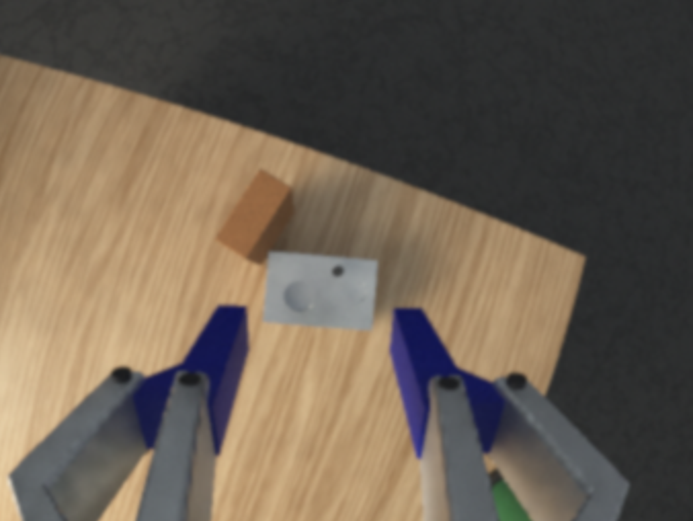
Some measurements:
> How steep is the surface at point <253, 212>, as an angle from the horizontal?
~0 deg
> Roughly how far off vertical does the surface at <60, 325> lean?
~90 deg
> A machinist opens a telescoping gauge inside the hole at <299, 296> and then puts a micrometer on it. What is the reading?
~3 centimeters
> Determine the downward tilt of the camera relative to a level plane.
~84 deg
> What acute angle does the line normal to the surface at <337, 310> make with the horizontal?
~90 deg
